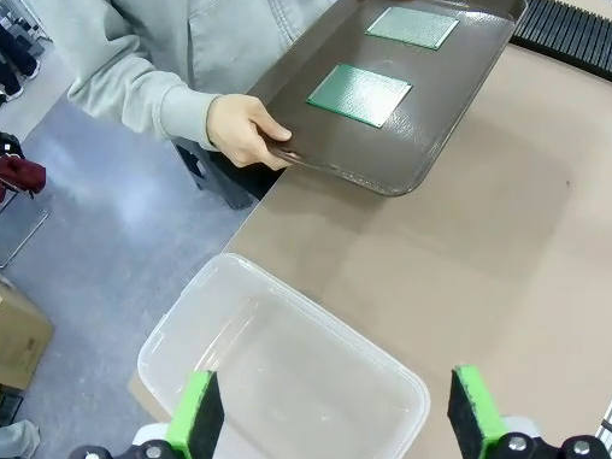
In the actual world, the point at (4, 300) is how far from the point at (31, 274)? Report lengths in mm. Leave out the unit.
559
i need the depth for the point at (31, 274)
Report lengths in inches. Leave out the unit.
79.3
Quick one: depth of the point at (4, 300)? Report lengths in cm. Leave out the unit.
149.8
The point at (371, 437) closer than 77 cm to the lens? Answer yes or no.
Yes
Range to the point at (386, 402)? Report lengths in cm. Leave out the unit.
50.2
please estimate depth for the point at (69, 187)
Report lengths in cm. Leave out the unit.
223.2
